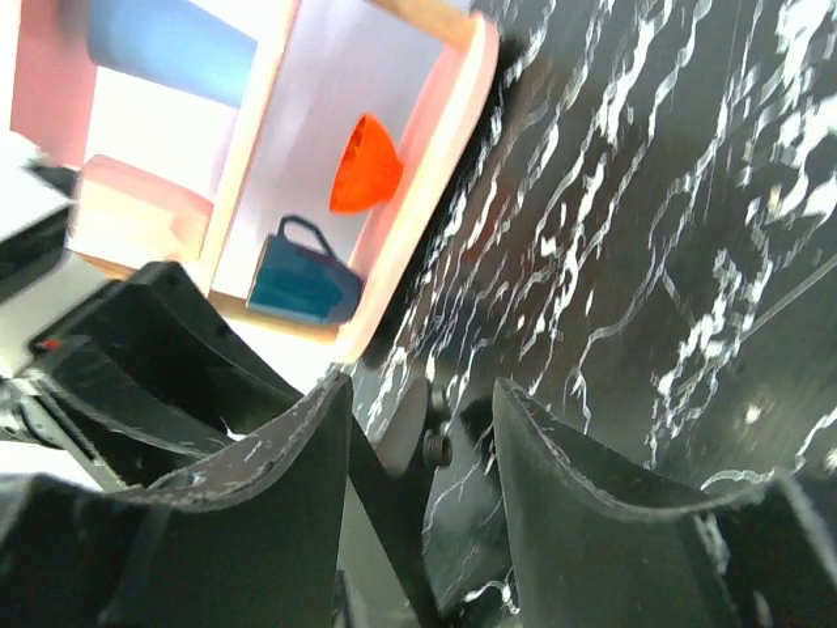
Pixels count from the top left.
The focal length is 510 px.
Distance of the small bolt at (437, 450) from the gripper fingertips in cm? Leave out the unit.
16.3
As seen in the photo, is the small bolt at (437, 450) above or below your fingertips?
below
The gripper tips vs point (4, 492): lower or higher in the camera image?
higher
